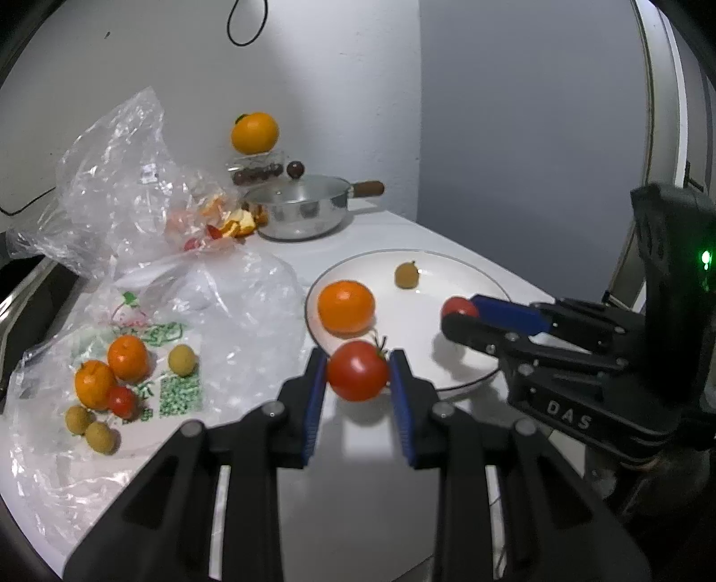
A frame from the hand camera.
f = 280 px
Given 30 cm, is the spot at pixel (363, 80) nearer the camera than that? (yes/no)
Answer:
no
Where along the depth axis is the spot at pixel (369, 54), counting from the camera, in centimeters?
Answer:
54.9 cm
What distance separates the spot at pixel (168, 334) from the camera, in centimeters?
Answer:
22.2 cm
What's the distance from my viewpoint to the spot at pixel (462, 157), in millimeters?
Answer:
480 mm
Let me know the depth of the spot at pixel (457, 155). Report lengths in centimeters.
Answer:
48.6 cm
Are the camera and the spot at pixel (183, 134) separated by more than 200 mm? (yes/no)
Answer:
yes
